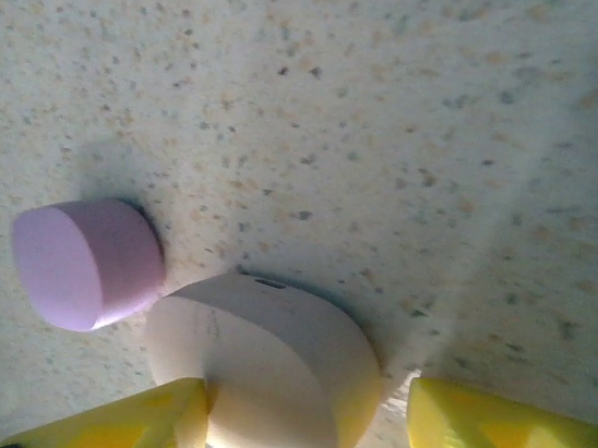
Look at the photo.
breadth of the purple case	3.7 cm
